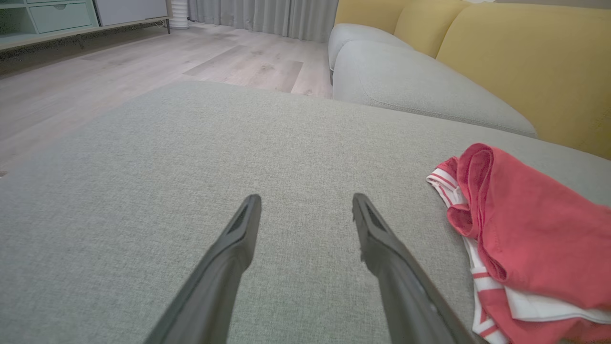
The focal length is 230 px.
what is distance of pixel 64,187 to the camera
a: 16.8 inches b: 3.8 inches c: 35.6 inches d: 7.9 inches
d

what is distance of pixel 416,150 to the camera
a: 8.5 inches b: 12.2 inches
b

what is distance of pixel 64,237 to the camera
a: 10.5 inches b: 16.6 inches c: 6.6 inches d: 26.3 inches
c

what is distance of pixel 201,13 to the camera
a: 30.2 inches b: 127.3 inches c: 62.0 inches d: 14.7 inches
b

